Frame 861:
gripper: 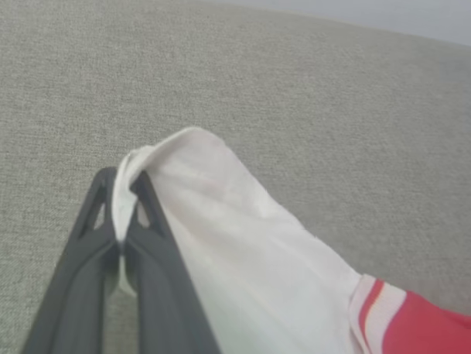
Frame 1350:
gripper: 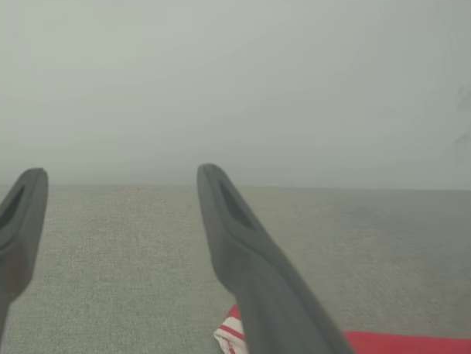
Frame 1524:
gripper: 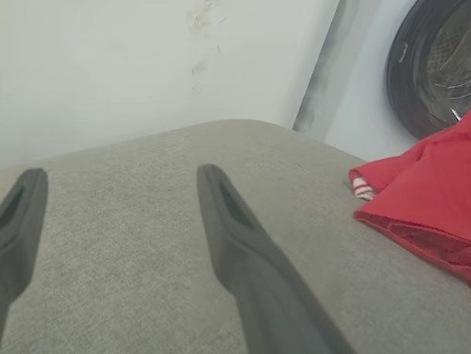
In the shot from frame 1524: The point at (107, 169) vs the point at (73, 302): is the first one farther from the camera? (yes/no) yes
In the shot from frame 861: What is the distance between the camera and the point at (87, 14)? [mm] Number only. 280
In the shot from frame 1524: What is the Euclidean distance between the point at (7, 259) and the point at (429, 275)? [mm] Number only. 311
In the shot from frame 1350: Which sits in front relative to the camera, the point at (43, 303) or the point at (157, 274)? point at (43, 303)
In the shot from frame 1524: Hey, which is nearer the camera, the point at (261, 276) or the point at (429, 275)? point at (261, 276)
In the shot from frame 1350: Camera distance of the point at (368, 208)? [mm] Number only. 542
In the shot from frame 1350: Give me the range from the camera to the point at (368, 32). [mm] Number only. 688
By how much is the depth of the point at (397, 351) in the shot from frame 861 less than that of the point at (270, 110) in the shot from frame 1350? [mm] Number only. 526
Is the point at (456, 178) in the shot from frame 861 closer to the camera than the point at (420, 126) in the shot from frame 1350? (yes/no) yes
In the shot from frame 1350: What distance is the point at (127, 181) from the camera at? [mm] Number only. 671
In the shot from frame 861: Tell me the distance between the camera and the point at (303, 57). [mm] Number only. 325
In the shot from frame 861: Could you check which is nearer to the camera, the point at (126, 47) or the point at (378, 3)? point at (126, 47)
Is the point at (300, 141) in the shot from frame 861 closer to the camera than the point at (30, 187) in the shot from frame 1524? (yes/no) no
